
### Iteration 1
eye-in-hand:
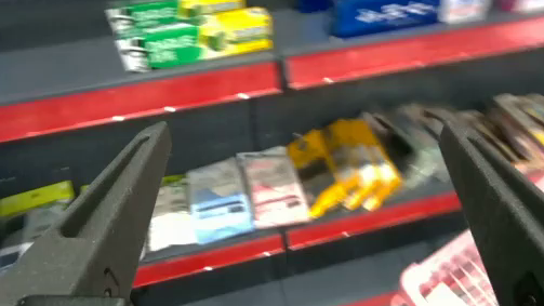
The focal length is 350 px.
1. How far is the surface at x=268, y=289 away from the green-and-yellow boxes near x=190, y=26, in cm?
about 85.6 centimeters
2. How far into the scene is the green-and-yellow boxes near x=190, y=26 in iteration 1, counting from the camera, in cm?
about 44.3 centimeters
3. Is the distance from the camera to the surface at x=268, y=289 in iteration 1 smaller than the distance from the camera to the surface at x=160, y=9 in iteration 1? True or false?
false

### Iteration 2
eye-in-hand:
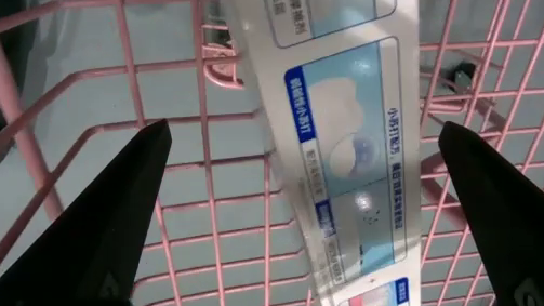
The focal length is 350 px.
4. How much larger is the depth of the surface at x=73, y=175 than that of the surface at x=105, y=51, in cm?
about 12.0 centimeters
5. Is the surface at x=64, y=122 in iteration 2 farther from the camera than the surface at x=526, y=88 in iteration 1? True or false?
false
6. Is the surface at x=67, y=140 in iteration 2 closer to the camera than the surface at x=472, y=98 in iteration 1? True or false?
true
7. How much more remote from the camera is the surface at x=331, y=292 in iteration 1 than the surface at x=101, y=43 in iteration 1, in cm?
about 53.1 centimeters
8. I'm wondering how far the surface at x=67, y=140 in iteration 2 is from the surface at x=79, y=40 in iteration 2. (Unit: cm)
about 24.2 centimeters
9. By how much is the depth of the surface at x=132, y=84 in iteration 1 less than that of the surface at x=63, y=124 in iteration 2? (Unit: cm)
39.3 centimeters
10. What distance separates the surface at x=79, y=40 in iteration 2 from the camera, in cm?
about 74.8 centimeters
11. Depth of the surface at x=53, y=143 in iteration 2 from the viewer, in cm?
about 84.5 centimeters
